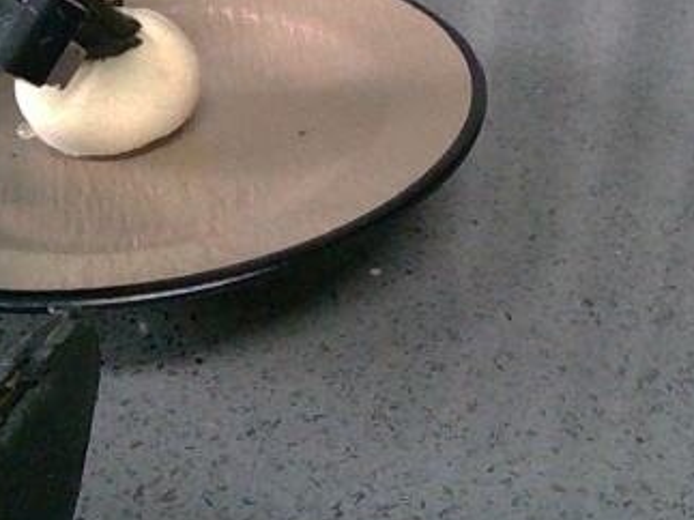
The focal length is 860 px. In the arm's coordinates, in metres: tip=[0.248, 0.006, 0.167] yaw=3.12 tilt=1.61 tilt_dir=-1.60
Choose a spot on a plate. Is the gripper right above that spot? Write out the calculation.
Plate: pixel (340, 110)
Going straight down, the gripper lands: below the image
Gap right in the image ≈ -0.015 m
Gap up in the image ≈ 0.197 m
Image right, in the arm's axes = (cos(yaw), sin(yaw)) = (cos(3.12), sin(3.12)) = (-1.000, 0.022)
Image up, in the arm's axes = (-sin(yaw), cos(yaw)) = (-0.022, -1.000)
Move = gap right · image right + gap up · image up = -0.015 · (-1.000, 0.022) + 0.197 · (-0.022, -1.000) = (0.011, -0.197) m
Goal = tip + move = (0.248, 0.006) + (0.011, -0.197) = (0.259, -0.191) m
Distance to move = √(0.011² + (-0.197)²) = 0.197 m
Lined up (within 0.02 m)? 0.197 ≥ 0.02, so no
